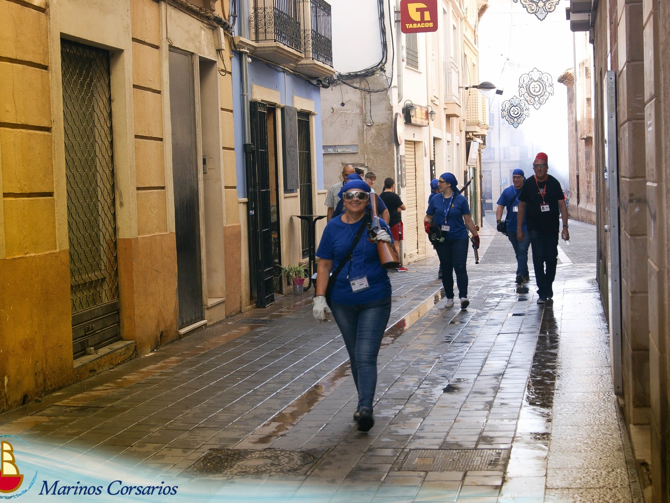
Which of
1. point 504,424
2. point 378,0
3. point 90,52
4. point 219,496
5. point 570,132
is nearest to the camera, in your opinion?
point 219,496

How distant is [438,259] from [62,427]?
61.3ft

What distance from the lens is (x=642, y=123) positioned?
5.32 meters

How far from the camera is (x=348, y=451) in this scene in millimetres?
5543

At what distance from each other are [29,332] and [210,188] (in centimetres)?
513

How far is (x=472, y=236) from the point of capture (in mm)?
12971

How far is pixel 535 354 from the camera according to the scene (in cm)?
860

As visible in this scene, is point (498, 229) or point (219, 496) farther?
point (498, 229)

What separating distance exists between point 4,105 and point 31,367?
2.08 m

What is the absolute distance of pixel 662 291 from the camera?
13.0 feet

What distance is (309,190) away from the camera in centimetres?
1705

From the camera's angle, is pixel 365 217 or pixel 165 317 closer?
pixel 365 217

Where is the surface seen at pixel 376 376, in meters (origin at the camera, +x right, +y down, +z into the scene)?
(0.28, 0.86, 6.26)

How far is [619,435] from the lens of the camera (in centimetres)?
569

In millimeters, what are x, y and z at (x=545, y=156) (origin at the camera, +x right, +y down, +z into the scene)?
(2924, -1318, 12621)

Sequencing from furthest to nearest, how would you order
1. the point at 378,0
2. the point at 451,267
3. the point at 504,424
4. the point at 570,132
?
the point at 570,132
the point at 378,0
the point at 451,267
the point at 504,424

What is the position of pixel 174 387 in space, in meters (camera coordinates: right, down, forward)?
(-1.37, 1.16, 7.79)

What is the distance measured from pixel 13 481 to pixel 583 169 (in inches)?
1723

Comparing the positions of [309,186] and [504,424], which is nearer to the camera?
[504,424]

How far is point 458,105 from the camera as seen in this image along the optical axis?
32.0 meters

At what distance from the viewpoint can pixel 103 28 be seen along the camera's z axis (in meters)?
8.91

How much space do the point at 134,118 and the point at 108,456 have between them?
482 cm

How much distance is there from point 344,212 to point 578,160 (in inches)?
1757
